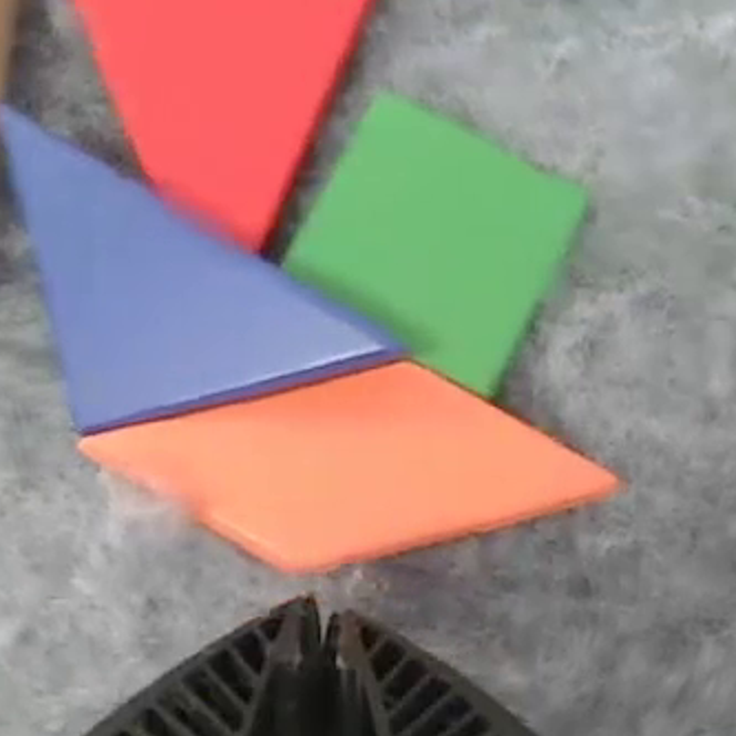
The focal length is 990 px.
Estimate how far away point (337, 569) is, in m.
0.14
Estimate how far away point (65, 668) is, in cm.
13.8
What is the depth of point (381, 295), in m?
0.14
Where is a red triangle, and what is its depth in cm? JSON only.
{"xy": [226, 58], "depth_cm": 14.8}
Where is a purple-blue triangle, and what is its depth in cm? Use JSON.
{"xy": [160, 301], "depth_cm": 13.5}
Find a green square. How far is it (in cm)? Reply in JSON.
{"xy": [440, 235], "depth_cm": 14.4}
